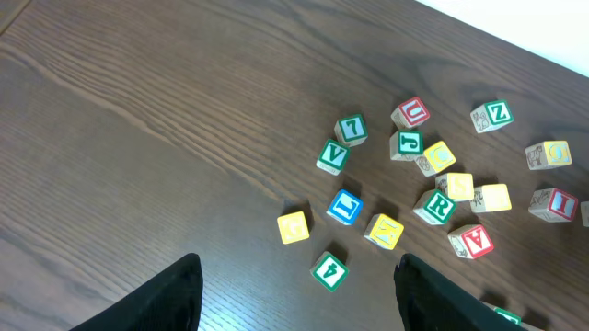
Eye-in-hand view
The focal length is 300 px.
Input: depth from camera for point x=73, y=263
Measure in inches.
Output: 13.6 inches
Input: dist point x=73, y=263 to point x=149, y=130, in inches?
Output: 7.1 inches
Input: Measure the straight-line distance from point x=42, y=246 to point x=22, y=302. Measure in inches.
Output: 2.4 inches
Input: What distance separates point x=92, y=99 from the camera, in inches?
Output: 15.4 inches
Input: how far away is point x=42, y=246 from the camera in this shot
Measure in inches.
Output: 13.7 inches
Input: Camera-to-point x=22, y=302 range, in inches?
Output: 13.2 inches
Input: Say the depth of point x=155, y=206. Measure in inches.
Output: 14.3 inches
Input: How far is point x=149, y=130 from where the picture was taken, in inches?
Output: 15.1 inches
